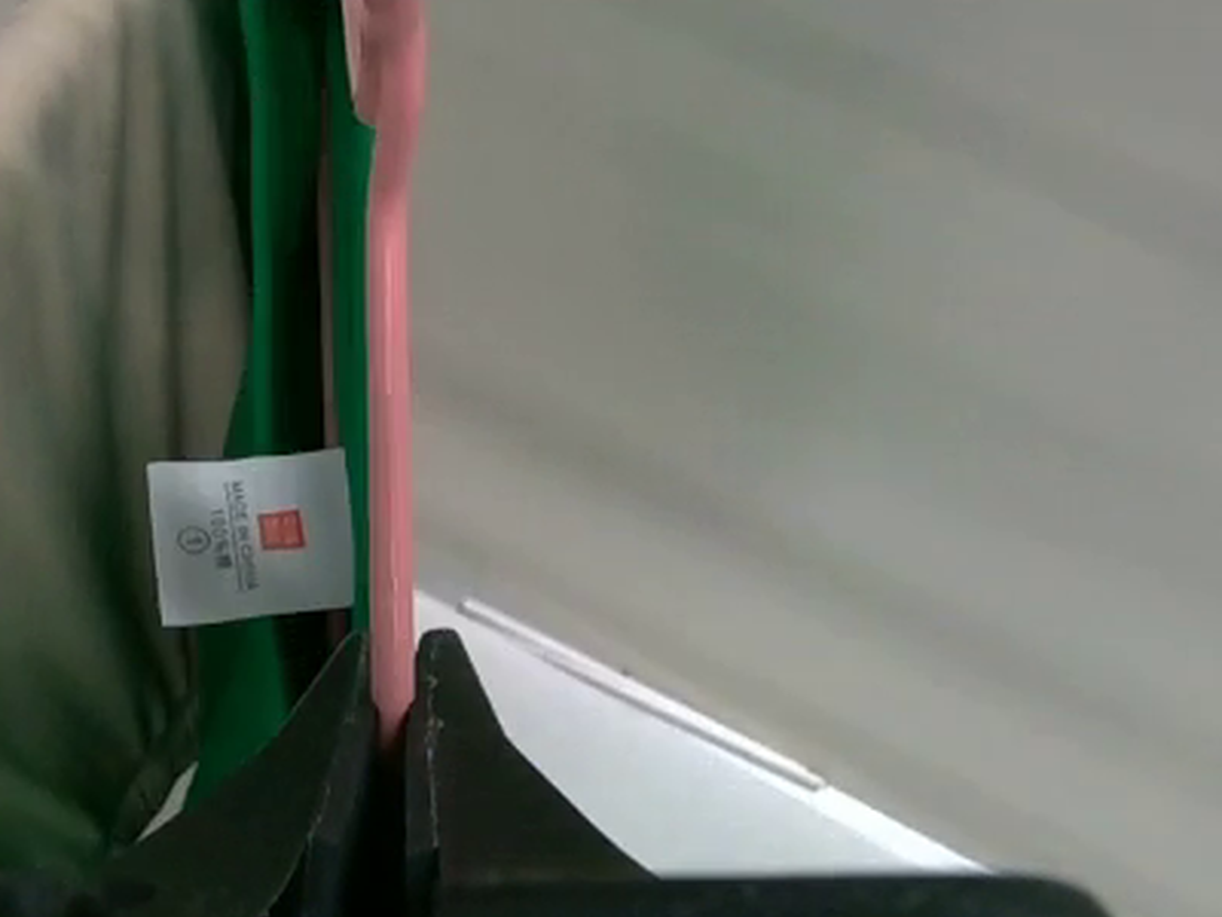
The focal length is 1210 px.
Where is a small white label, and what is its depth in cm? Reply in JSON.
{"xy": [248, 536], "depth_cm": 20.1}
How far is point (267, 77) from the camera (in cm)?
21.8
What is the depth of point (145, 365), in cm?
24.2
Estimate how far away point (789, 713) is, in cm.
71.9
